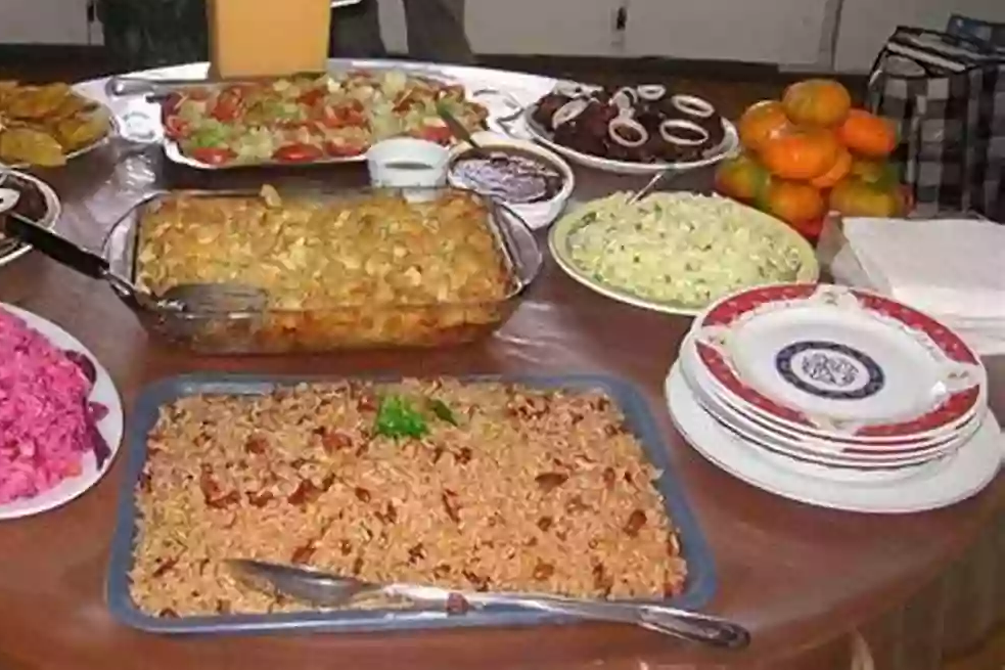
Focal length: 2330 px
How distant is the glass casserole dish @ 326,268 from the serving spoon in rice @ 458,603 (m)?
approx. 0.407 m

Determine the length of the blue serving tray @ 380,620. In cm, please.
approx. 40.0 cm

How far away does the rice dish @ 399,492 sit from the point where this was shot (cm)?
approx. 166.4 cm

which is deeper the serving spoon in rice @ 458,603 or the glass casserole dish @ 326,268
the glass casserole dish

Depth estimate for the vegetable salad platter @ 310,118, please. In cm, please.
approx. 229.6 cm

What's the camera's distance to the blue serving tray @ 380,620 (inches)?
approx. 61.3 in

